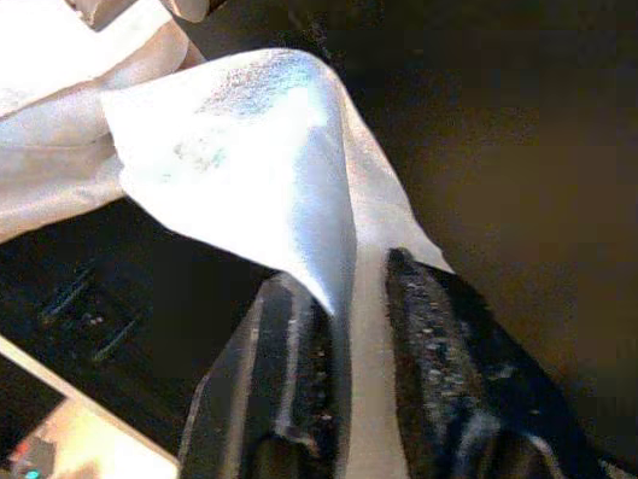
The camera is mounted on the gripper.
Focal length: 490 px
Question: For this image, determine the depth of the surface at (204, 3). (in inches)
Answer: 8.7 inches

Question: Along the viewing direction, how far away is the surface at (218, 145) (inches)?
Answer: 4.8 inches

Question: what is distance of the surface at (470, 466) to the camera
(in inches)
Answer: 2.4 inches

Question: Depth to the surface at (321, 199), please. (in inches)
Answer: 3.7 inches

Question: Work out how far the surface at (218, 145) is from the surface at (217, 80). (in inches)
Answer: 1.3 inches

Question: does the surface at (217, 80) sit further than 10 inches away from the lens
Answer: no

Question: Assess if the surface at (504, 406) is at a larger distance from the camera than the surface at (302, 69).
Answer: no

